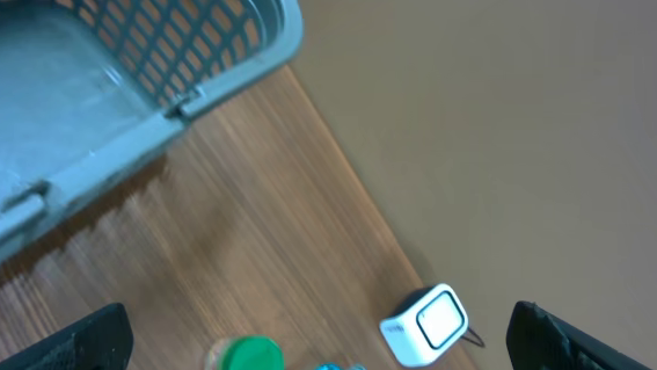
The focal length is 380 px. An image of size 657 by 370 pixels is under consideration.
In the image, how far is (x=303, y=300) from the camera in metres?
0.559

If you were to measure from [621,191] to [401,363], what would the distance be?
412 millimetres

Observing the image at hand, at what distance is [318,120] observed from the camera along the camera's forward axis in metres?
0.717

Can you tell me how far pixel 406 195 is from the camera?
0.689 meters

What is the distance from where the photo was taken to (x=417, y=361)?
59.6 centimetres

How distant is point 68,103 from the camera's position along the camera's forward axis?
42.8 cm

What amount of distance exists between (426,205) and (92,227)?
51.1 centimetres

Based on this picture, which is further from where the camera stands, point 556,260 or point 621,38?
point 556,260

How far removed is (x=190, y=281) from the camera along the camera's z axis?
47.1 cm

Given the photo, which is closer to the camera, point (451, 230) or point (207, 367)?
point (207, 367)

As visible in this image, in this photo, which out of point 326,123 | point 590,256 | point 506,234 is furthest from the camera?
point 326,123

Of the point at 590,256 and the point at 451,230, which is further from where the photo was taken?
the point at 451,230

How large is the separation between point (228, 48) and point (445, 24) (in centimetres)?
31.6

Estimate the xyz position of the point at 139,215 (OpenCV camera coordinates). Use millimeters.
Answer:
(-236, 38, 462)

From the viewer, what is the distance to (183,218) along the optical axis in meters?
0.494

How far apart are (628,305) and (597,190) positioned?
179mm

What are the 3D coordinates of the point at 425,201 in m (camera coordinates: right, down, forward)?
(0.172, 0.029, 0.668)

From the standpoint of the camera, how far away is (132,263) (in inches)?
17.28

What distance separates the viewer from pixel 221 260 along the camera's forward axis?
1.661ft

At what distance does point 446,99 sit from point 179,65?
377mm

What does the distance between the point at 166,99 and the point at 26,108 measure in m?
0.144

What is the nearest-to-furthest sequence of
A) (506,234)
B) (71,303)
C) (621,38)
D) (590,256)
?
(71,303) < (621,38) < (590,256) < (506,234)

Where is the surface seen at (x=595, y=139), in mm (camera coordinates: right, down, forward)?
(334, -57, 474)
